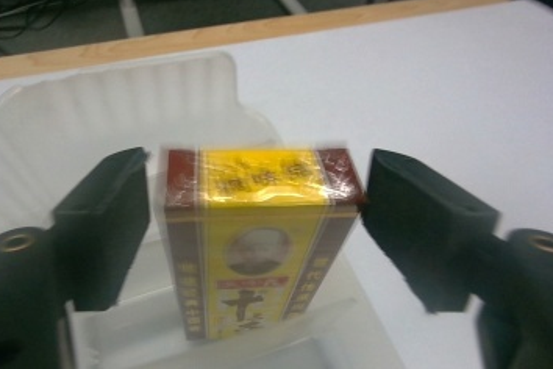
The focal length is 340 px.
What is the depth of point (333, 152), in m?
0.100
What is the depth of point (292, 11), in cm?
157.9
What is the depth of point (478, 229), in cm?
7.0
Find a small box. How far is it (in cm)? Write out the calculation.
Location: (260, 205)
Opposite edges: (166, 245), (343, 242)
Apparent size = √((343 - 166)² + (245 - 242)²) = 177 px
Real size ≈ 5.2 cm
Distance = focal length · real size / apparent size = 340 · 5.2 / 177 = 10.0 cm
